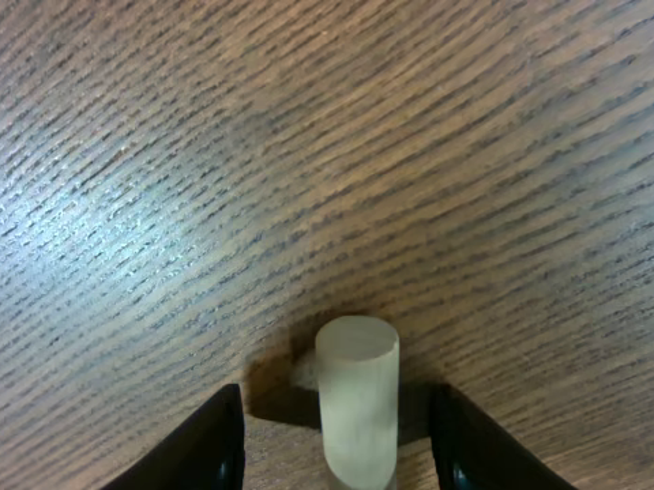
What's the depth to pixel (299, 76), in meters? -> 0.077 meters
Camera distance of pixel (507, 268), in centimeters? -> 8.3 centimeters
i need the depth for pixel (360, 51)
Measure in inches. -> 2.9 inches
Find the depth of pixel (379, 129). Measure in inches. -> 3.1 inches
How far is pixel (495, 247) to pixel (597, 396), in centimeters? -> 4.1 centimeters
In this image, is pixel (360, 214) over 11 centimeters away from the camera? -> no
